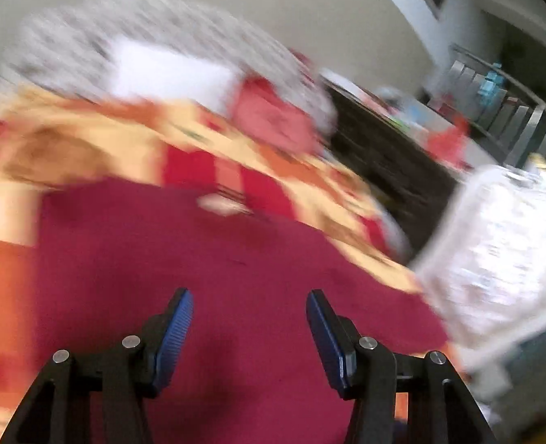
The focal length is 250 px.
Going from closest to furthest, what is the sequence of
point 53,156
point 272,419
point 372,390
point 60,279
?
point 372,390 < point 60,279 < point 272,419 < point 53,156

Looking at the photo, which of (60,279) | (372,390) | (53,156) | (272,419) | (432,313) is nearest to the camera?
(372,390)

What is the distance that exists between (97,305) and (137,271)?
0.158 ft

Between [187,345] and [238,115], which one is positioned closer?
[187,345]

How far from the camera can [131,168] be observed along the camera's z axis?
316 millimetres

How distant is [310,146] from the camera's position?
91.5 centimetres

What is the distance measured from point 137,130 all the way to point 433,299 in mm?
829

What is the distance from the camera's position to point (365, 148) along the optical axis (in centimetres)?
118.3

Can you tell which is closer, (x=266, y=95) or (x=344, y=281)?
(x=344, y=281)

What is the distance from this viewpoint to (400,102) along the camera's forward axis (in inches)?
58.33

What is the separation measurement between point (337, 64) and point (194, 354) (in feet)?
5.371

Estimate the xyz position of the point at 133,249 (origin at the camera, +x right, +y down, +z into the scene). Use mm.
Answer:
(-123, 24, 197)

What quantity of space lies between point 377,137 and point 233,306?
1.170 m

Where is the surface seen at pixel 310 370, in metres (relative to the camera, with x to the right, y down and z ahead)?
(0.042, 0.151, 0.224)

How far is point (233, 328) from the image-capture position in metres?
0.212

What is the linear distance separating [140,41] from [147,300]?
0.794 metres

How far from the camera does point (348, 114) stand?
1.238m

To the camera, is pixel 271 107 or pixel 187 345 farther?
pixel 271 107

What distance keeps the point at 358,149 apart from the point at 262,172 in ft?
2.894

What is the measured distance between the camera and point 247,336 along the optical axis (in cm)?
21.4

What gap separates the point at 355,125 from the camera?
1216mm

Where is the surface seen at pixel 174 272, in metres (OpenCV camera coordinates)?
(-0.088, 0.046, 0.211)

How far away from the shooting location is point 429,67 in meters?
1.572
